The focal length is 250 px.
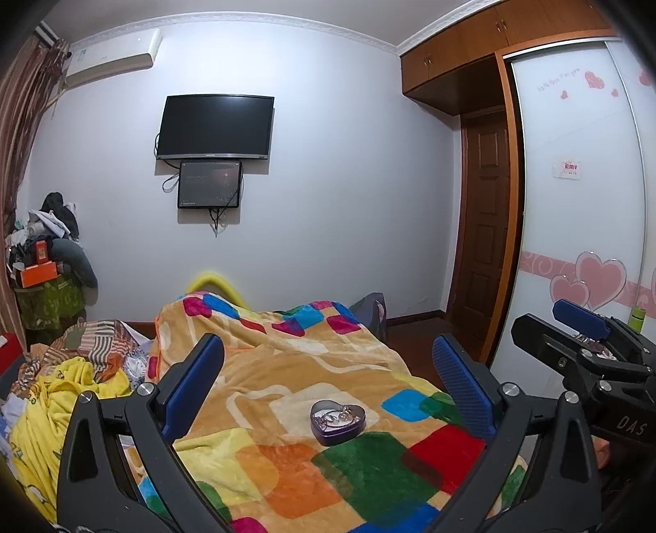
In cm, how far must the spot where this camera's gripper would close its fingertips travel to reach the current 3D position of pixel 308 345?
77.0

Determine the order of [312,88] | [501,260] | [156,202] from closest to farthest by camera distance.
[156,202], [312,88], [501,260]

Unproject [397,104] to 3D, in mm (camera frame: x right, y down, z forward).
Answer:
(579, -1338, 1746)

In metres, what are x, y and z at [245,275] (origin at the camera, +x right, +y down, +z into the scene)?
(-0.549, 0.075, 1.613)

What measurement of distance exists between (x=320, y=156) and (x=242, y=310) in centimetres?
117.0

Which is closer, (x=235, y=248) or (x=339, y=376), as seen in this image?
(x=339, y=376)

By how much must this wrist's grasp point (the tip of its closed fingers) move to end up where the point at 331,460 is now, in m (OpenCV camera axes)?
(0.005, 0.277, 0.181)

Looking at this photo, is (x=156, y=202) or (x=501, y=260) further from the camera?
(x=501, y=260)

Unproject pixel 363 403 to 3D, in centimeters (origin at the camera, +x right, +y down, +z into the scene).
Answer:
(7.3, 28.8, 46.2)

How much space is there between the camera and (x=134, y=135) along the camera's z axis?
1.12 metres

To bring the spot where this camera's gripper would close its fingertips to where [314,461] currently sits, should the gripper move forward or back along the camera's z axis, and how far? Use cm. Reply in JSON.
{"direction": "forward", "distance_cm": 17.6}

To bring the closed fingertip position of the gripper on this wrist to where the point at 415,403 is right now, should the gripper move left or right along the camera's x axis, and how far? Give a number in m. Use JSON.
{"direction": "right", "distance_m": 0.184}

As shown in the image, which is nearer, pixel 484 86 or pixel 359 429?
pixel 359 429

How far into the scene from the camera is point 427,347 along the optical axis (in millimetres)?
1815

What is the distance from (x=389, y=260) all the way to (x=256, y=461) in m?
1.87

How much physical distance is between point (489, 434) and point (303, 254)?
169.2cm

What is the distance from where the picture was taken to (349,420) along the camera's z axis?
15.55 inches

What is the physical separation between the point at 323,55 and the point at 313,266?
64.95 inches

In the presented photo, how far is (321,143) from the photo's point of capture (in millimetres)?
1608

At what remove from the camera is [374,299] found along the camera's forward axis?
1.77m

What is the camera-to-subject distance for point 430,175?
2.00m

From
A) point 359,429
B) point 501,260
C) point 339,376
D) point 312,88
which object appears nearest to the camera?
point 359,429

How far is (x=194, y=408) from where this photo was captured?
0.268ft

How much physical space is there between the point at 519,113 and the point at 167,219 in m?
2.16

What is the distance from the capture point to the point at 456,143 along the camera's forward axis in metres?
2.02

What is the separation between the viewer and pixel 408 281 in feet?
7.02

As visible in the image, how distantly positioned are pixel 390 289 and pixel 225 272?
4.311ft
